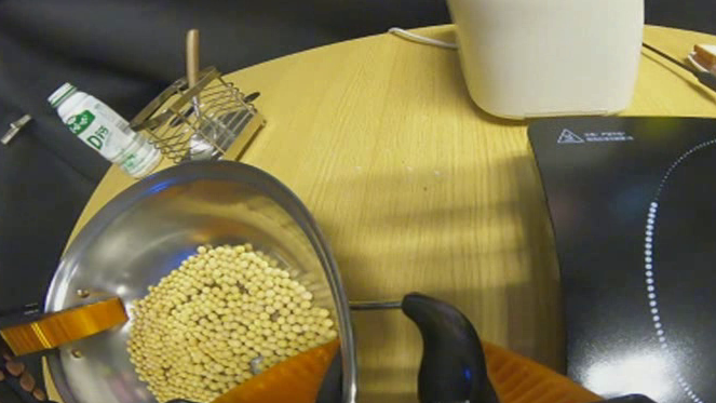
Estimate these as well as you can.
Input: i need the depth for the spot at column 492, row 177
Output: 19.8 cm
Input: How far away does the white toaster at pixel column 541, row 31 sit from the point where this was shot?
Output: 14.8 cm
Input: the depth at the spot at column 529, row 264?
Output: 15.5 cm
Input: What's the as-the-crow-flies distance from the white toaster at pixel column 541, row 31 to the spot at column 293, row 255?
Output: 21.9 cm
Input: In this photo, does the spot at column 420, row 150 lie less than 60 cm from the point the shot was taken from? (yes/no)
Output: Yes
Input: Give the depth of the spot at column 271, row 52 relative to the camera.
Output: 57.9 cm
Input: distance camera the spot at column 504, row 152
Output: 20.7 cm
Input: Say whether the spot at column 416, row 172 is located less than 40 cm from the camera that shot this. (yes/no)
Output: Yes
